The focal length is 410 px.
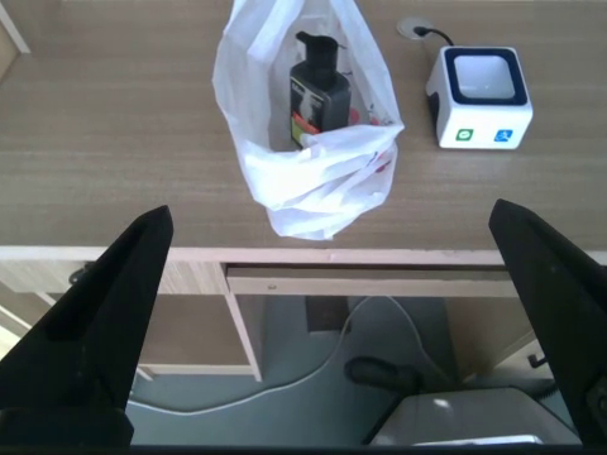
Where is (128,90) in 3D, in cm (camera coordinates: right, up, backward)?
(-23.7, 18.4, -56.0)

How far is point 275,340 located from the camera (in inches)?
42.89

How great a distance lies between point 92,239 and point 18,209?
0.101 metres

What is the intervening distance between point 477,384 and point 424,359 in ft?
0.432

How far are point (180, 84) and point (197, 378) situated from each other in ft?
2.431

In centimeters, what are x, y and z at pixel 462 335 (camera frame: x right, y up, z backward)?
(38.6, -26.7, -103.8)

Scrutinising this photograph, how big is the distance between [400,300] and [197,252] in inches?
33.26

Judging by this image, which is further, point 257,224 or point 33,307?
point 33,307

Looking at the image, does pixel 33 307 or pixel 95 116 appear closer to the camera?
pixel 95 116

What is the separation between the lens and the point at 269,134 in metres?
0.493

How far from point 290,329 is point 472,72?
0.794 m

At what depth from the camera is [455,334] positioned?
1082mm

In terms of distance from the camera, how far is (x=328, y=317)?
1121 millimetres

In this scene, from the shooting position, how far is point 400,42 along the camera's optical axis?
2.090 ft

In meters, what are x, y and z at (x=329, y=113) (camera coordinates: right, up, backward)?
(0.025, 0.115, -0.429)

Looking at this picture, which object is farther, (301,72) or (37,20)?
(37,20)

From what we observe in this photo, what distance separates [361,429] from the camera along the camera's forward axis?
0.975 m

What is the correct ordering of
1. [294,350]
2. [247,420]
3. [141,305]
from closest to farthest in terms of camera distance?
[141,305]
[247,420]
[294,350]

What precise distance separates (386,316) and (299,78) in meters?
0.837

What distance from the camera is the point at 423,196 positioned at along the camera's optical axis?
472 millimetres

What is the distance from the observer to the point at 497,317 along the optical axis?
882 mm

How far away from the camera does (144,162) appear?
488 millimetres

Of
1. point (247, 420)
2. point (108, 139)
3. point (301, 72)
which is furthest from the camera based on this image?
point (247, 420)
